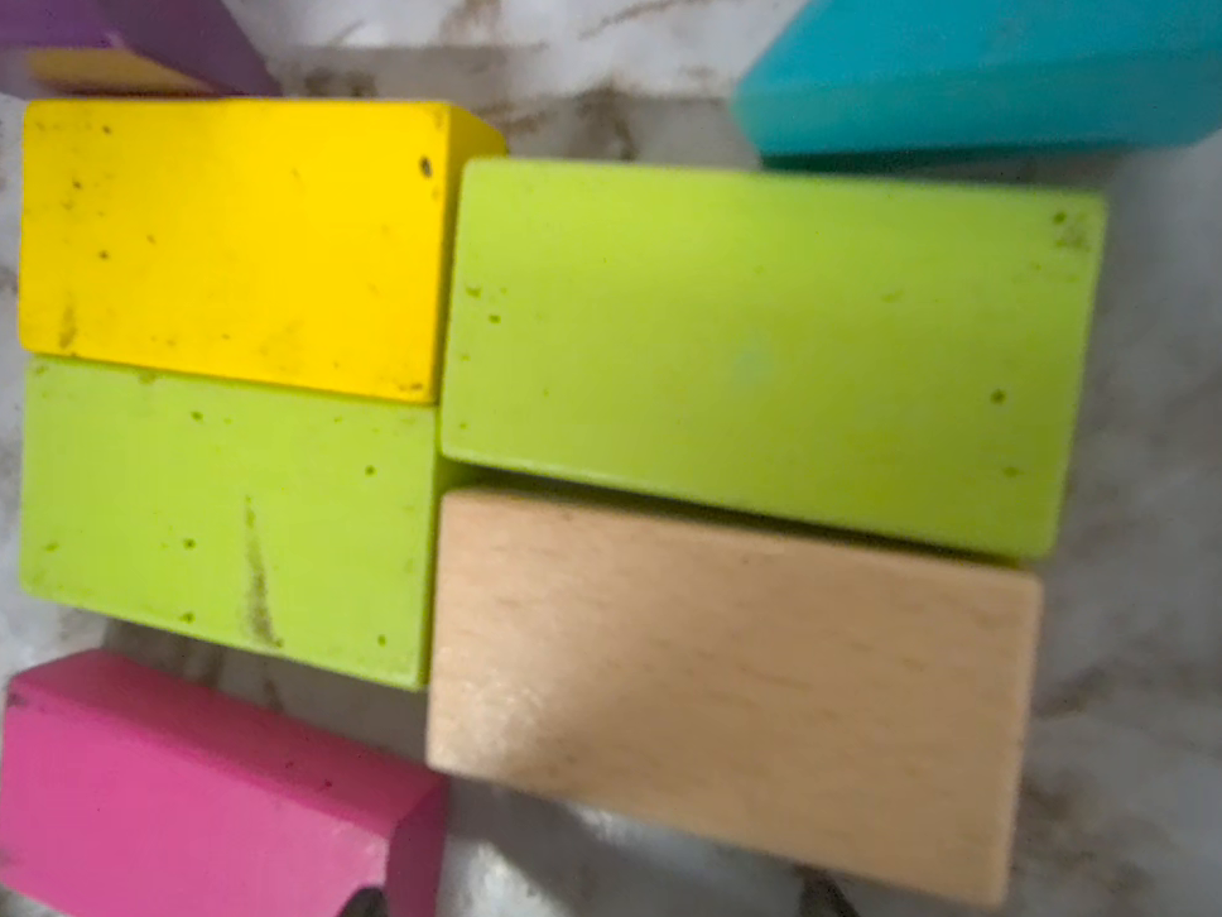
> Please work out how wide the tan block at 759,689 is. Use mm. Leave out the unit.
29
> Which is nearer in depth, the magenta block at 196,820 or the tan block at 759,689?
tan block
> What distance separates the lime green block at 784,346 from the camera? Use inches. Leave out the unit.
3.1
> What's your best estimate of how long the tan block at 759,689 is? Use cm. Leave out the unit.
5.8
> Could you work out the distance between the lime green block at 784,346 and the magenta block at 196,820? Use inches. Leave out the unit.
3.4
